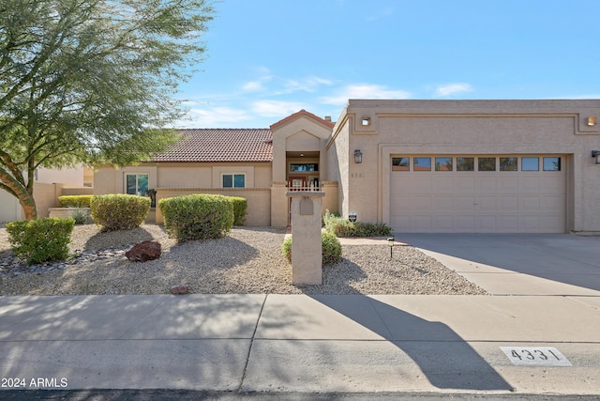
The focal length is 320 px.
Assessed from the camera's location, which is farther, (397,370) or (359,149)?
(359,149)

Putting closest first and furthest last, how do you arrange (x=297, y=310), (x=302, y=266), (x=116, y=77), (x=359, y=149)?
1. (x=297, y=310)
2. (x=302, y=266)
3. (x=116, y=77)
4. (x=359, y=149)

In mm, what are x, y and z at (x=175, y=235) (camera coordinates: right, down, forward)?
(-3530, 986, 9086)

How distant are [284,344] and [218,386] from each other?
0.95m

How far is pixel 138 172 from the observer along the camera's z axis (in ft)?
62.0

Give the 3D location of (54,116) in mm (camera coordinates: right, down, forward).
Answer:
(-6254, -2129, 8156)

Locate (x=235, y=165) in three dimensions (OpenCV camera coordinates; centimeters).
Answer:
(-376, -203, 1872)

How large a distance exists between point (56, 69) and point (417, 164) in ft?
36.0

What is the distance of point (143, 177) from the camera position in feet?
62.6

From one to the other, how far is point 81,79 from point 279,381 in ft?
25.5

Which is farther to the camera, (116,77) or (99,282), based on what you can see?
(116,77)

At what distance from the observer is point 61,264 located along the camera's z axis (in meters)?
7.95

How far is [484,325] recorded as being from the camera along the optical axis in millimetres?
4316

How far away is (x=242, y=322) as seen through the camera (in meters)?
4.39

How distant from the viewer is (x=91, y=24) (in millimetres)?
7418

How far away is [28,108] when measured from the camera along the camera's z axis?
25.3 feet

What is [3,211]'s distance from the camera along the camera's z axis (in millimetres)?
18219

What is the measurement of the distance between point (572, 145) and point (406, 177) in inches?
235

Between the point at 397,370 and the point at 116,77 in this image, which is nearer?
the point at 397,370

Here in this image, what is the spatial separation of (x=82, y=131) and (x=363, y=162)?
28.6 ft

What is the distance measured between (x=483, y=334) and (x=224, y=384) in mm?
3191

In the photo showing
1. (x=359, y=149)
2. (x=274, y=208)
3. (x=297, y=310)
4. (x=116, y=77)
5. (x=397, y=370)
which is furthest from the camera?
(x=274, y=208)

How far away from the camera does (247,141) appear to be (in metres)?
21.2
